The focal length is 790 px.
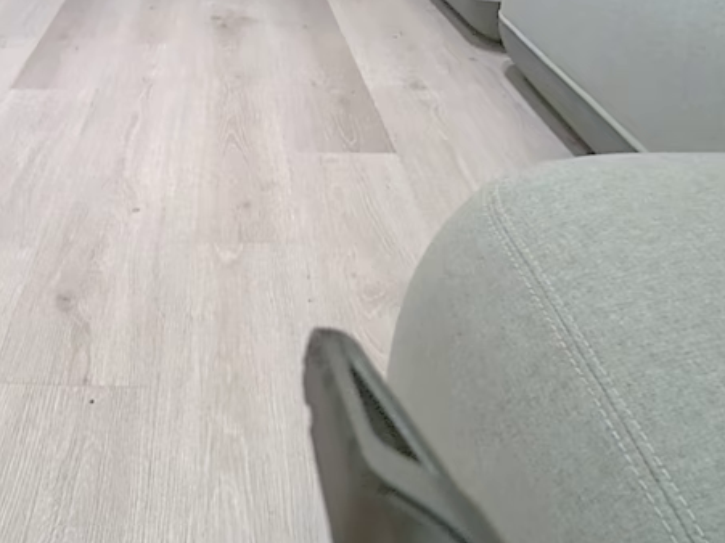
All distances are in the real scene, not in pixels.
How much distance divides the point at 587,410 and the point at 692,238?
0.123 m

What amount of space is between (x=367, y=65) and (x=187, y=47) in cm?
43.1

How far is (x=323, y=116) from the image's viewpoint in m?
1.569

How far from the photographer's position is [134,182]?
1.263m

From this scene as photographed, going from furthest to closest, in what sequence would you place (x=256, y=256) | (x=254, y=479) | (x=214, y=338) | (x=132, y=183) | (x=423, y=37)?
(x=423, y=37) → (x=132, y=183) → (x=256, y=256) → (x=214, y=338) → (x=254, y=479)

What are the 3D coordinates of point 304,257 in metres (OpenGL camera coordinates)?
(-0.079, 0.017, -1.121)

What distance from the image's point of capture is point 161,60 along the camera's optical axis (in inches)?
70.58

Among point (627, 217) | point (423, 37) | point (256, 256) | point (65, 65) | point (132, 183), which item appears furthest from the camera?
point (423, 37)

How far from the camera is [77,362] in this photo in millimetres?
880

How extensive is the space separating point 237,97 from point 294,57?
0.281m

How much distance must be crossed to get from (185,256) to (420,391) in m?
0.615

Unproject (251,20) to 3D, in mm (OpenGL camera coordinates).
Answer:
(-285, 667, -2110)

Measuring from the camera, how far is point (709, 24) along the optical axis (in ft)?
3.591

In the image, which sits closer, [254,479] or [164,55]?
[254,479]

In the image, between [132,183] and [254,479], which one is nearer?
[254,479]

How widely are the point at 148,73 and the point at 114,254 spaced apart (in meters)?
0.788

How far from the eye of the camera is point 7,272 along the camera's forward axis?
3.313 ft

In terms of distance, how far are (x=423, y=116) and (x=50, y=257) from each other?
0.815 meters

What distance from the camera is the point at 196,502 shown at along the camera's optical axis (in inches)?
29.20

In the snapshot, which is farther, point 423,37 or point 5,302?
point 423,37

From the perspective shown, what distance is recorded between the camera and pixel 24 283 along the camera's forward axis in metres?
0.995

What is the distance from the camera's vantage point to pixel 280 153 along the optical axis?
4.623ft

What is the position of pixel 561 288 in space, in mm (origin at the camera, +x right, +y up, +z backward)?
(97, -8, -454)
